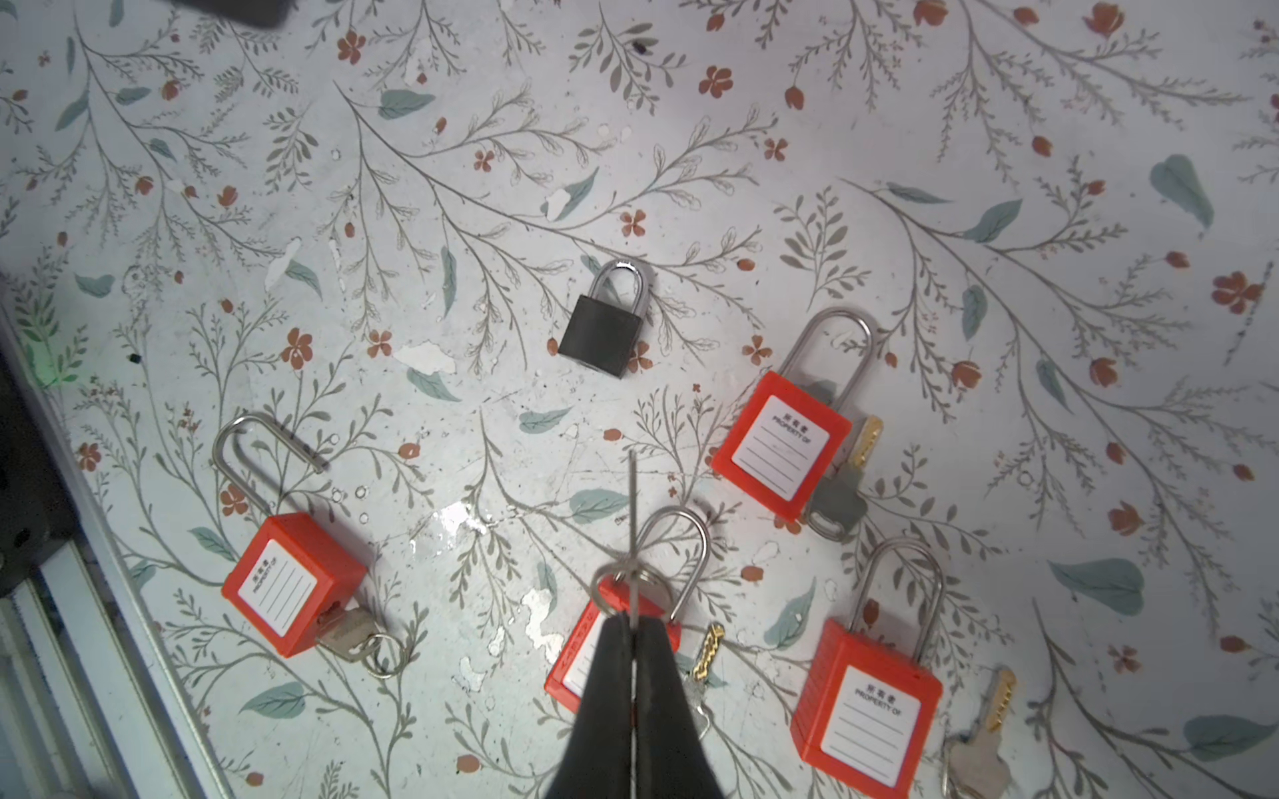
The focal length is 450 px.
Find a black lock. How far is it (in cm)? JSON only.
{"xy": [601, 334], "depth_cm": 20.2}
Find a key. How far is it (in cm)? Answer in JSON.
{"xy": [974, 770], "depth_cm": 17.2}
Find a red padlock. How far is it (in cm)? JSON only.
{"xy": [610, 597], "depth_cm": 17.9}
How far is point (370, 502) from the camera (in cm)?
21.8
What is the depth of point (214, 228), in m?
0.25
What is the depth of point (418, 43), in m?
0.25
